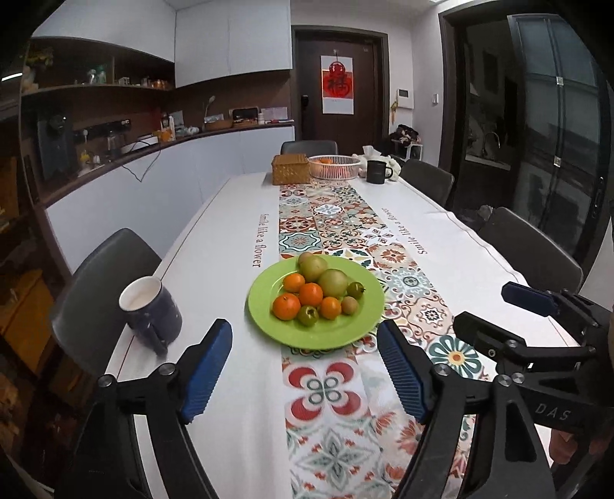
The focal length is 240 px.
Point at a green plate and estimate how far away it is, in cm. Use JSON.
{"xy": [327, 335], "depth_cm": 31.6}
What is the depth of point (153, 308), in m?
0.276
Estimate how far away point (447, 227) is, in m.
0.623
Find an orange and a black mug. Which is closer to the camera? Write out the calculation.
Orange: at (286, 305), depth: about 33.8 cm
Black mug: at (150, 309), depth: about 27.1 cm
Compare the depths: 27.1 < 33.8
Answer: black mug
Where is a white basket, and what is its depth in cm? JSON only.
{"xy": [344, 169], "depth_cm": 96.8}
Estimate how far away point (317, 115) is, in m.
2.100
